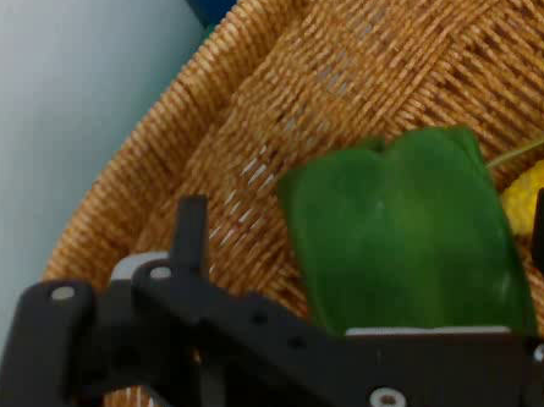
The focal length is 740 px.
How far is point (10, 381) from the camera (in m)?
0.106
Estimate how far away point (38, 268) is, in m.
0.504
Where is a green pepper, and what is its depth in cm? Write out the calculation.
Pixel: (399, 225)
Opposite edges: (303, 278), (507, 222)
Size in pixels = √((507 - 303)² + (278 - 222)²) = 212 px
Actual size ≈ 5.6 cm
Distance = focal length · actual size / size in pixels = 740 · 5.6 / 212 = 19.5 cm
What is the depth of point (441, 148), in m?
0.204
